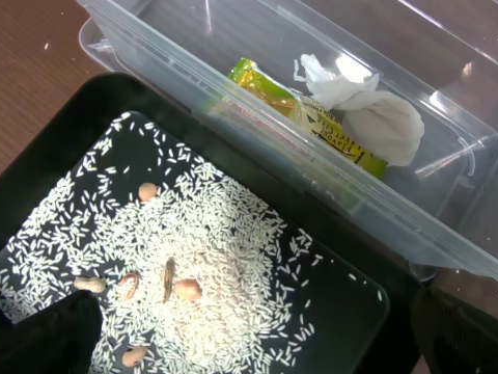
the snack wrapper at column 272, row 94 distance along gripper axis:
0.180 m
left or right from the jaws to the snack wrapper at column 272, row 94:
Right
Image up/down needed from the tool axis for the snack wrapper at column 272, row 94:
Up
